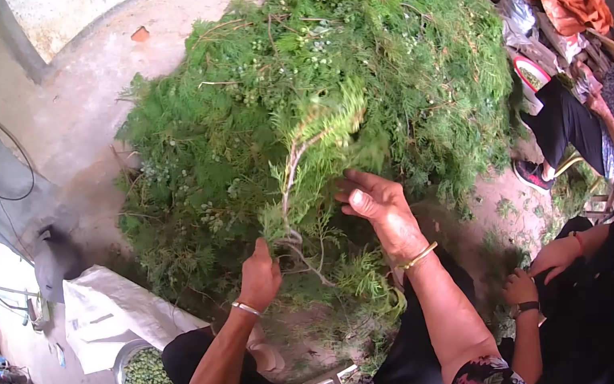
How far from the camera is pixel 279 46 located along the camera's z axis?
0.648 meters

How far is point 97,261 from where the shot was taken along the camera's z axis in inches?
34.09

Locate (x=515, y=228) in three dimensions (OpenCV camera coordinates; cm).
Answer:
(81.1, 16.4, 69.8)

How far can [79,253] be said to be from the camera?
883mm

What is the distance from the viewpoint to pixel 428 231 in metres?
0.720

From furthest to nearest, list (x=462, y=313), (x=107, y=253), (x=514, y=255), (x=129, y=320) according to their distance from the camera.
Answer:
(x=107, y=253) > (x=514, y=255) > (x=129, y=320) > (x=462, y=313)

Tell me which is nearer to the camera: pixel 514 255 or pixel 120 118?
pixel 514 255

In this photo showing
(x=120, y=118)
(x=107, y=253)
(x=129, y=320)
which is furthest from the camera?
(x=107, y=253)

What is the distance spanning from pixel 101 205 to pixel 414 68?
140.7 centimetres

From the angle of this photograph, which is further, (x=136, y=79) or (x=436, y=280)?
(x=136, y=79)

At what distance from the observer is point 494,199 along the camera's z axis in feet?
2.500

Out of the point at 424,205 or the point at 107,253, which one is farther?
the point at 107,253

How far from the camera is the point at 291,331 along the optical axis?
0.697m

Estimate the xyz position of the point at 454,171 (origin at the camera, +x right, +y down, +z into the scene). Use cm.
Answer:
(46.7, -5.6, 68.0)

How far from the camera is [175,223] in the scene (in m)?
0.768

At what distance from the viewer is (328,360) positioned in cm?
64.4

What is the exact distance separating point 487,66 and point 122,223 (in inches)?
64.43

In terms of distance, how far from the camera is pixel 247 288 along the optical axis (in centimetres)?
38.9

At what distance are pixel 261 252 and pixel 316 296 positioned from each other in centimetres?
36.9

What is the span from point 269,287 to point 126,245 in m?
0.908

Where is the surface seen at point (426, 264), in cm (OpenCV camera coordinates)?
(15.2, 9.4, 27.9)

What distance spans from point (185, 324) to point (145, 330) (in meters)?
0.154

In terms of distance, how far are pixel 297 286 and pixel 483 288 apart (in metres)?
0.625
